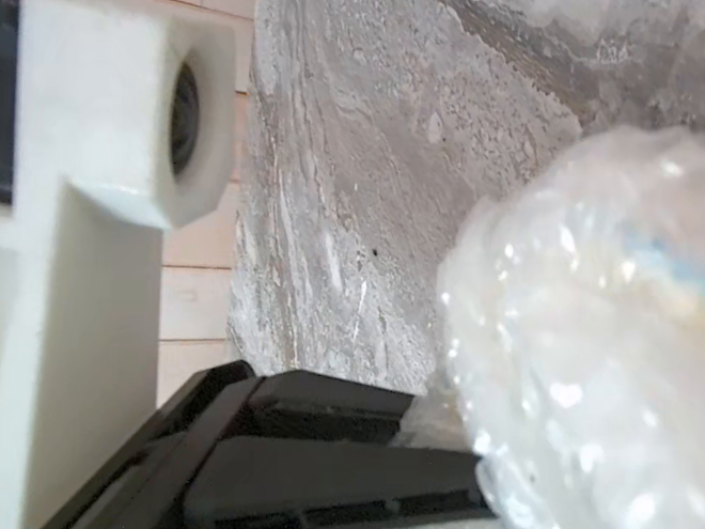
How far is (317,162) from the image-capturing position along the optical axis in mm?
389

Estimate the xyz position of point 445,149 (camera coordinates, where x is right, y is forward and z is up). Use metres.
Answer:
(0.035, 0.264, 0.038)

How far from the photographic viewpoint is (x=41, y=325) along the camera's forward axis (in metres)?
0.131

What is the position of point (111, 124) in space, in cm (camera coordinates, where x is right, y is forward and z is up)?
(-3.4, 12.6, 1.8)

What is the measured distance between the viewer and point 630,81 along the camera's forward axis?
17.2 cm

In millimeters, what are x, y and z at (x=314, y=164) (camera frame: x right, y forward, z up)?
(-14, 393, 45)

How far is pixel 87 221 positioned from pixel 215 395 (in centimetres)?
6.0

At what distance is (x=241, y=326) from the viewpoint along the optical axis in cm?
53.7

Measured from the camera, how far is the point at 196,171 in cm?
14.1

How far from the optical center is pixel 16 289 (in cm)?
13.1

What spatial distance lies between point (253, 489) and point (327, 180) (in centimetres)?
25.8

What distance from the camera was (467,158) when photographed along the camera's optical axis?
0.249 m

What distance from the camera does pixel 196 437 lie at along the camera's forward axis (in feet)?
0.493

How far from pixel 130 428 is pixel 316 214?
24.3 cm

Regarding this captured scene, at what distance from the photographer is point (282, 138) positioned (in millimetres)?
446
